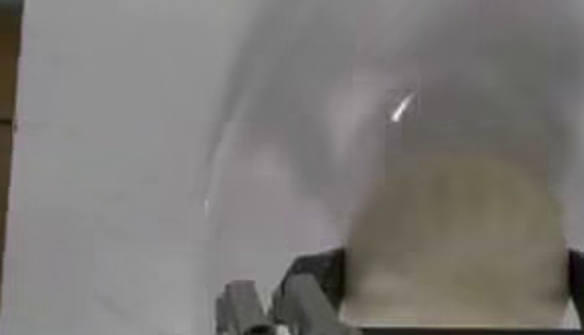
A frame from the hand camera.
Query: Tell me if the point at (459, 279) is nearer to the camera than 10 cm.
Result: No
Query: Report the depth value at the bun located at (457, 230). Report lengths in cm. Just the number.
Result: 21.9
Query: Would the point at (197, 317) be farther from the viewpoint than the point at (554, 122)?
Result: Yes
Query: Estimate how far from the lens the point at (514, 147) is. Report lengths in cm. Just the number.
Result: 24.4
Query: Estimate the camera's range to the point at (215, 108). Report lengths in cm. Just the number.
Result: 26.7
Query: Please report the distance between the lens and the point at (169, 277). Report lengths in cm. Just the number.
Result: 27.9
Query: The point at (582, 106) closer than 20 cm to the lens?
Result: No
